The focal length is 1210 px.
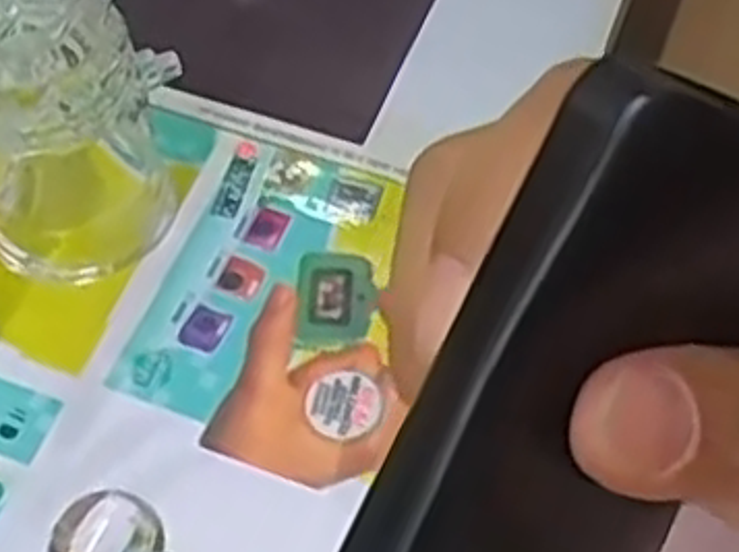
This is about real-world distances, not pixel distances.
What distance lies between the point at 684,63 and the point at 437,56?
0.362 m

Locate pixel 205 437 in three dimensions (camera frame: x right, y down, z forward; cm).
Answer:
(-6.2, 6.0, 46.0)

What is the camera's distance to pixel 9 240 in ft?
1.601

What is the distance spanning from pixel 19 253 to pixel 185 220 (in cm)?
7.0

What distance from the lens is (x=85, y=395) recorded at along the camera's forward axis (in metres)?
0.469

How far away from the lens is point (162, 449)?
45.8 cm

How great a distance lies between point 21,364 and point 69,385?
2.1cm

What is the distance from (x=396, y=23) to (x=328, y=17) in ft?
0.112

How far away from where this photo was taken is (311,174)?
0.523 m

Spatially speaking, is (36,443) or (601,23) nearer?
(36,443)

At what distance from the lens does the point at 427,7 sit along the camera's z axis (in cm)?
59.1

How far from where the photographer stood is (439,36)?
0.636m

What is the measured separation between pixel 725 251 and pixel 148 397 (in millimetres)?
336

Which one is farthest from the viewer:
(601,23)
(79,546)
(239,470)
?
(601,23)

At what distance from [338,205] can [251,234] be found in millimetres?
39

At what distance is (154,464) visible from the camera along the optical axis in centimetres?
45.5

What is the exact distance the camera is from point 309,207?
51.6 cm

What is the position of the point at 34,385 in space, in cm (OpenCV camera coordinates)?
(-13.0, 4.2, 47.1)

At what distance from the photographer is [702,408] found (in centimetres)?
16.5

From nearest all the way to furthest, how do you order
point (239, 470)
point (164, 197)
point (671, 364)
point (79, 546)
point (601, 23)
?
point (671, 364), point (79, 546), point (239, 470), point (164, 197), point (601, 23)

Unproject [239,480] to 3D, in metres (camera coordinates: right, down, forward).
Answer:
(-0.048, 0.075, 0.451)

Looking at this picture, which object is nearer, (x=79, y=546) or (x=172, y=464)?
(x=79, y=546)

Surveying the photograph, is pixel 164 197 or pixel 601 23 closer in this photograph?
pixel 164 197
